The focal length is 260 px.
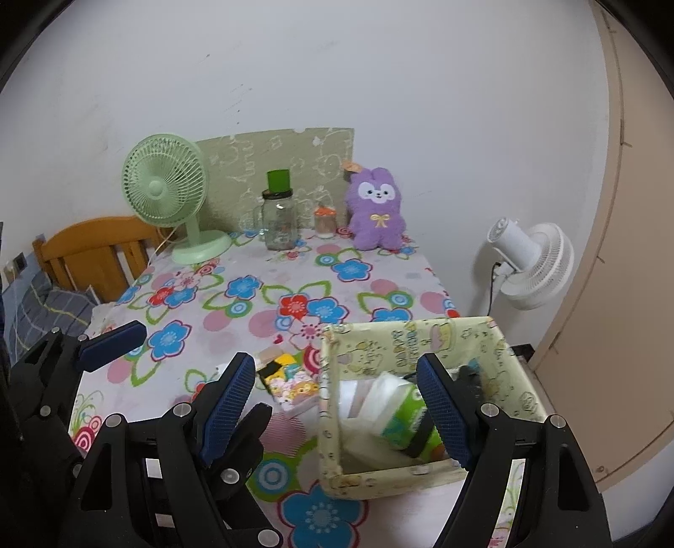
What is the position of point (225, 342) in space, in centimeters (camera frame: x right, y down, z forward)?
(-16.5, 8.0, 36.1)

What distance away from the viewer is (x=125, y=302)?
434 mm

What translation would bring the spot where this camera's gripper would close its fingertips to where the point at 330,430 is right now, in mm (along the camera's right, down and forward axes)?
(-5, 65, 38)

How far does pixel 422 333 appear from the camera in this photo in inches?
10.24

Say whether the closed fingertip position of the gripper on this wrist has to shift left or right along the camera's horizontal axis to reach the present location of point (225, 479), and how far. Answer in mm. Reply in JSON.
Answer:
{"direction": "left", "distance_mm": 39}

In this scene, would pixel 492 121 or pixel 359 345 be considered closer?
pixel 359 345

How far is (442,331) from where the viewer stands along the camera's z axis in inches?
10.23

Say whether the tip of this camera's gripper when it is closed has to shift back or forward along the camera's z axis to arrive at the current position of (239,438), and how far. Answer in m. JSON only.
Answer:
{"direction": "back", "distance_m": 0.041}

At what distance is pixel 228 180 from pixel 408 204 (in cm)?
51.0

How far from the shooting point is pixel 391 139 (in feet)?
1.926

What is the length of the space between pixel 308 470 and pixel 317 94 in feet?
2.403

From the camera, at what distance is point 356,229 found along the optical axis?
0.595 metres

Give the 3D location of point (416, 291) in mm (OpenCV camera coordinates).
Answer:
(152, 5, 468)

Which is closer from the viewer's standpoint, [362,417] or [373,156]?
[362,417]

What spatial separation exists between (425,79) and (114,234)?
3.494ft

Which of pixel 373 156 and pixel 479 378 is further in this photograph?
pixel 373 156

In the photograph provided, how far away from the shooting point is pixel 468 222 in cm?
72.2

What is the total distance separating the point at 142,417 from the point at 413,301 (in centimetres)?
46.5

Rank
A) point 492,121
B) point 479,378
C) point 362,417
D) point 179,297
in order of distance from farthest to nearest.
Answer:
point 492,121 → point 179,297 → point 479,378 → point 362,417

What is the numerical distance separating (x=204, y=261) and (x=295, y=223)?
0.792 ft

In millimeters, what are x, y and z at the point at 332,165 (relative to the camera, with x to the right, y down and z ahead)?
(-7, -325, 626)

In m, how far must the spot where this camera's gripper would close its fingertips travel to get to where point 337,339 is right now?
0.126

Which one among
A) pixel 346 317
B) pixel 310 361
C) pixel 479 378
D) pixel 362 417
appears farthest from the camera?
pixel 346 317

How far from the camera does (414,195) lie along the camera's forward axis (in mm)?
677

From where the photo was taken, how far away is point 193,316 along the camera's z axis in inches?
16.07

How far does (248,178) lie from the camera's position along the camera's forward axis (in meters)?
0.631

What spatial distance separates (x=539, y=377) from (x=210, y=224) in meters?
1.647
